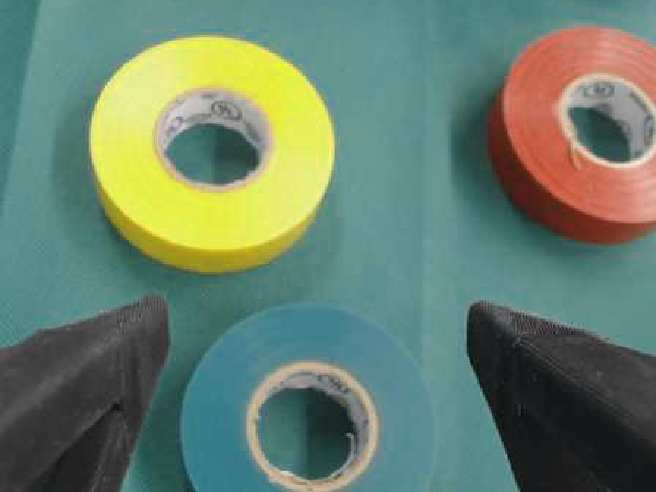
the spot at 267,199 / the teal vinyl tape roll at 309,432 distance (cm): 7.0
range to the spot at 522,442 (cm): 14.3
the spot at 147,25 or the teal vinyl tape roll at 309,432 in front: teal vinyl tape roll at 309,432
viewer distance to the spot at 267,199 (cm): 27.8
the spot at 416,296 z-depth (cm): 29.6
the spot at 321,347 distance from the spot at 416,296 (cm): 4.6
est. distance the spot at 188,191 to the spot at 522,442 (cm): 15.6
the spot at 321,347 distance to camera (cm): 26.3
